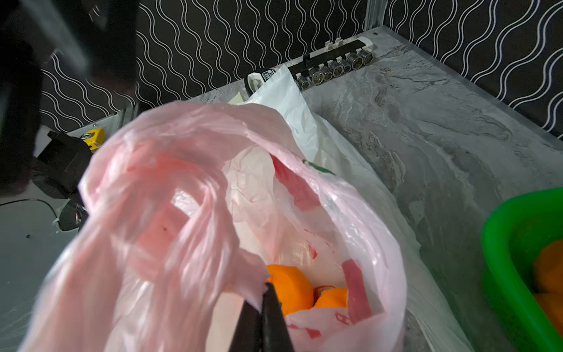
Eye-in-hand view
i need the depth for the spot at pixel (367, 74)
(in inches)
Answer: 20.4 inches
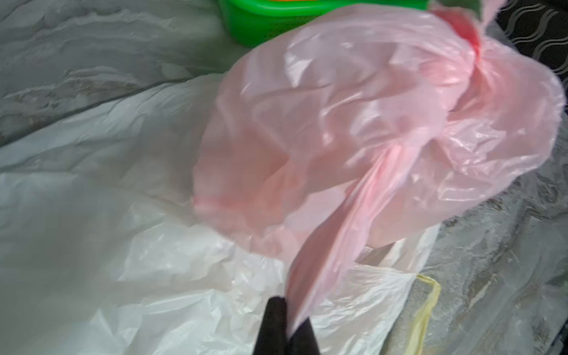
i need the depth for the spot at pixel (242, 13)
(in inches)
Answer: 11.2 inches
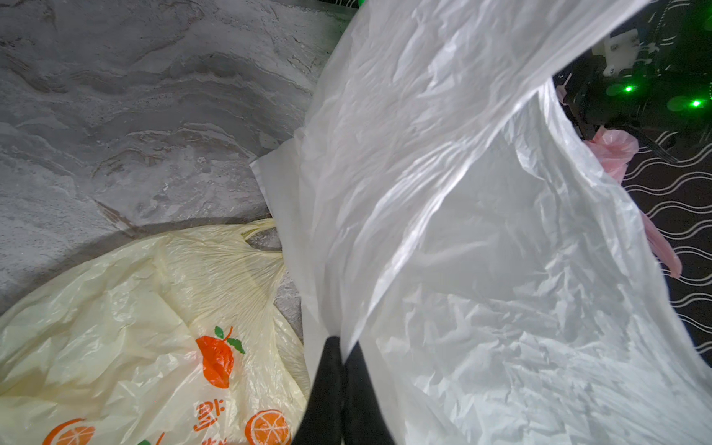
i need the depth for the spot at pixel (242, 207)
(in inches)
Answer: 12.6 inches
